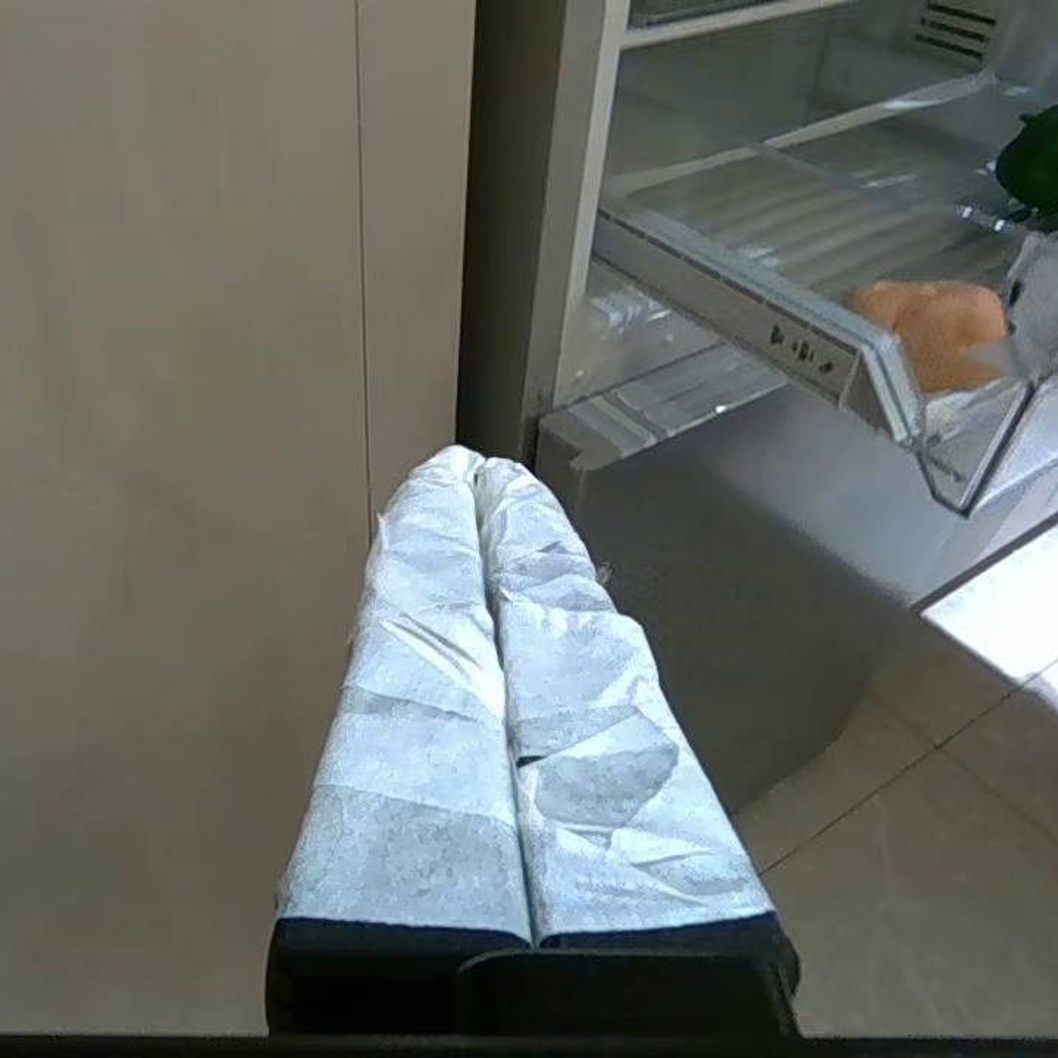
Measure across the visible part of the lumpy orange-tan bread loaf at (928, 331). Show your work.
Physical size ≈ 6.0 cm
Edges: (928, 282), (928, 391)
Size in the image = 391 - 282 = 109 px
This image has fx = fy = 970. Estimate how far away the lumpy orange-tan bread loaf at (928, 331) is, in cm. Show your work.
Depth = focal length * physical size / size in the image = 970 * 6.0 / 109 = 53.4 cm
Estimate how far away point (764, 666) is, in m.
0.975
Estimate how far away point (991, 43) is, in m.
0.803
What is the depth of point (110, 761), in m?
0.648
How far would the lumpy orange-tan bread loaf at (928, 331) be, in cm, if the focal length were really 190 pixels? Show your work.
Depth = focal length * physical size / size in the image = 190 * 6.0 / 109 = 10.5 cm
